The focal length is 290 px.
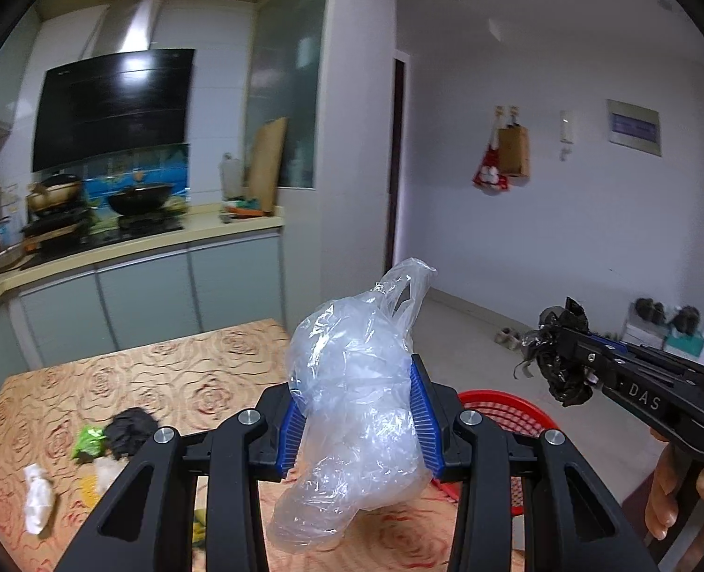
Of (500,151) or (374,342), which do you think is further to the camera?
(500,151)

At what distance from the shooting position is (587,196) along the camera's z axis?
1.241 m

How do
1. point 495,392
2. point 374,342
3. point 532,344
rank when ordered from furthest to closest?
point 495,392
point 532,344
point 374,342

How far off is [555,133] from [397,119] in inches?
49.97

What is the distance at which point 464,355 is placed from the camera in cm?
158.7

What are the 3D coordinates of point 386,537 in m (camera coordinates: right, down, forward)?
(0.029, 0.220, 0.180)

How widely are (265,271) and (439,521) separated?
107.4 centimetres

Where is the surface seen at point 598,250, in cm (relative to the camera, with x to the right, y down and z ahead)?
(147.5, -22.6, 125.7)

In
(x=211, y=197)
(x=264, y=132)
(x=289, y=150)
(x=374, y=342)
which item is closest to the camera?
(x=374, y=342)

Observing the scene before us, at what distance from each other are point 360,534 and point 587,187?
1928 millimetres

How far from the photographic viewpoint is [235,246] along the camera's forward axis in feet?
3.352

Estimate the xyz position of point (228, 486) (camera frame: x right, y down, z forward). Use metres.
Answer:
(-0.028, 0.045, 0.049)

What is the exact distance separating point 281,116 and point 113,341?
3.571 ft

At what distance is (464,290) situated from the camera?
6.963ft

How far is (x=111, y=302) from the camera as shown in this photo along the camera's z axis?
0.744 metres

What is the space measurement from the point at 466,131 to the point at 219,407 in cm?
216.9

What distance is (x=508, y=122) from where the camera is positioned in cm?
150.5

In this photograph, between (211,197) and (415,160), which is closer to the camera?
(211,197)

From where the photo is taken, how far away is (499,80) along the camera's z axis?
4.713 feet

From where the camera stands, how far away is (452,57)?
163.3 centimetres

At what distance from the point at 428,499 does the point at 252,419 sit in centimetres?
24.4

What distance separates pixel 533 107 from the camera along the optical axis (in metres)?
1.336

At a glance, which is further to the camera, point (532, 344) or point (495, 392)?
point (495, 392)
